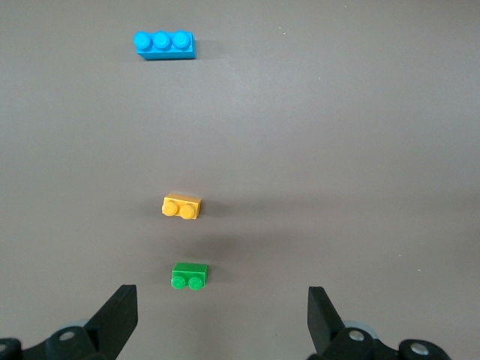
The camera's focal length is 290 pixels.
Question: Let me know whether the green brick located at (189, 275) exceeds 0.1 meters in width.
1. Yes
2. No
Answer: 2

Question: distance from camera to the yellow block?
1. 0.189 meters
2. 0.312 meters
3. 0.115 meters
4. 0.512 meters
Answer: 4

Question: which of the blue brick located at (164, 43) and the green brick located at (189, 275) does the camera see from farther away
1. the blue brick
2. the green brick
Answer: 2

